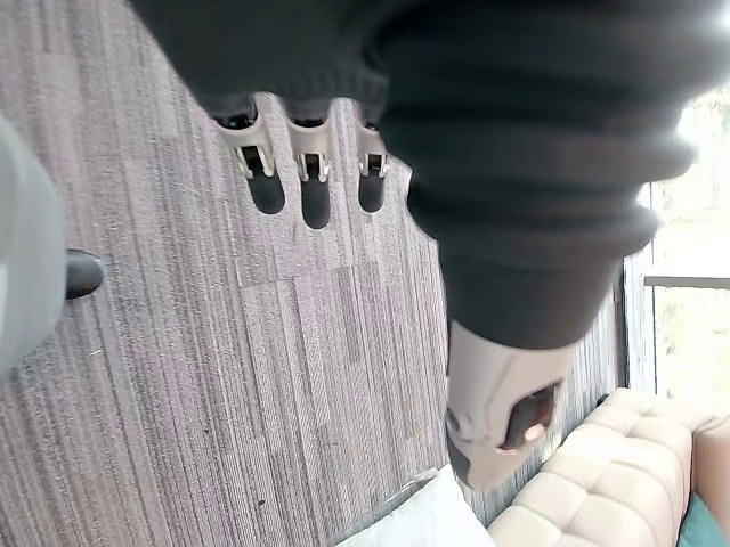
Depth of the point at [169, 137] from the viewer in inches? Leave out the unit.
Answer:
20.7
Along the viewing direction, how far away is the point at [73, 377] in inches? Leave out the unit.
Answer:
18.3
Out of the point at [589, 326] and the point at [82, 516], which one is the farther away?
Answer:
point at [82, 516]
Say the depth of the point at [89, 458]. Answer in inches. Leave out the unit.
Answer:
18.8
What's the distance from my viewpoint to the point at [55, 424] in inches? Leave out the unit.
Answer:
17.9
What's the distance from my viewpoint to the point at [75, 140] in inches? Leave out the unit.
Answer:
18.1
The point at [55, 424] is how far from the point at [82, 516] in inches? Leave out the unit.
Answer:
5.5
